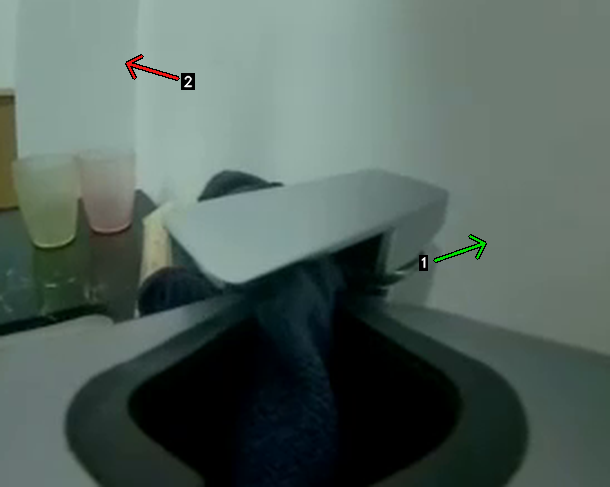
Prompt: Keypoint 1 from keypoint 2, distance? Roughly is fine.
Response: 0.58 m

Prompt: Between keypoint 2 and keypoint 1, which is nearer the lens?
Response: keypoint 1

